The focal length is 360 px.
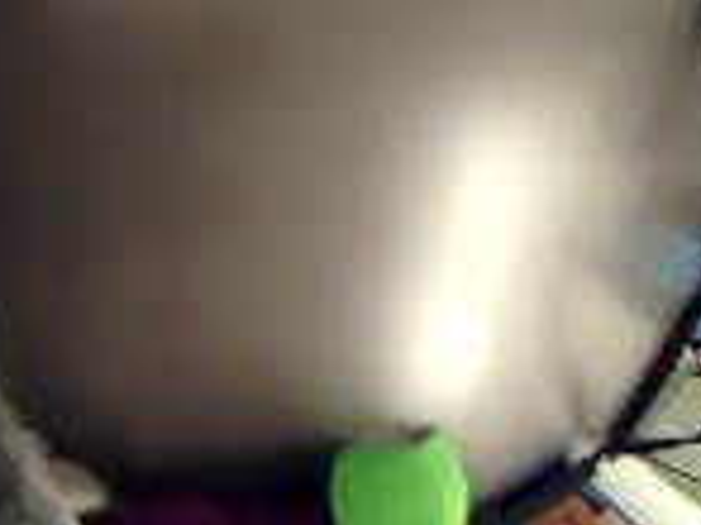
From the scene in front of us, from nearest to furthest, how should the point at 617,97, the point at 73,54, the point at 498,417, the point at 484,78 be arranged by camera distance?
the point at 73,54 → the point at 484,78 → the point at 617,97 → the point at 498,417

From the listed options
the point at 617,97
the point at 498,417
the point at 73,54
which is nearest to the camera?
the point at 73,54

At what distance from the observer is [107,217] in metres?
0.07

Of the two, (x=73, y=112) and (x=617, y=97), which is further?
(x=617, y=97)

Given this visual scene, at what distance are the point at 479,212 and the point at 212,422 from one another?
0.10 m

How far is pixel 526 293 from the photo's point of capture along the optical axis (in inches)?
5.29

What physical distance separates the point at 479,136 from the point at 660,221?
0.15 m

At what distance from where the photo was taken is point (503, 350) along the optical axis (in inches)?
5.75

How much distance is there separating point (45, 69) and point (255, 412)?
109 mm

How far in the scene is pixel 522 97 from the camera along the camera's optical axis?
93 mm

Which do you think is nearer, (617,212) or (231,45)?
(231,45)

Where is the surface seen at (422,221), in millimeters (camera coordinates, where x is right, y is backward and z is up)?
(20, -100, 11)

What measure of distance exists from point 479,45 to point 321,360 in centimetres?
10.1

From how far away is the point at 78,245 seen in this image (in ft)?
0.25

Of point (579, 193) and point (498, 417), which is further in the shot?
point (498, 417)

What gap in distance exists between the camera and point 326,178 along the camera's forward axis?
0.08 m

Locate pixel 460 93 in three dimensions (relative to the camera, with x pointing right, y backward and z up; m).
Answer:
(0.029, -0.085, 0.043)

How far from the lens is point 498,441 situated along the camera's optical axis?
0.19 m

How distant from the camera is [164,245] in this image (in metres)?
0.08

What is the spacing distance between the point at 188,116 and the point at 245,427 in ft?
0.32

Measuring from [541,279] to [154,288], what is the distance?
5.13 inches

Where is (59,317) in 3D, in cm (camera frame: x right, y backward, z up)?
(-7.6, -8.3, -2.1)

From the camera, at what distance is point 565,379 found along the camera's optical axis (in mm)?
189
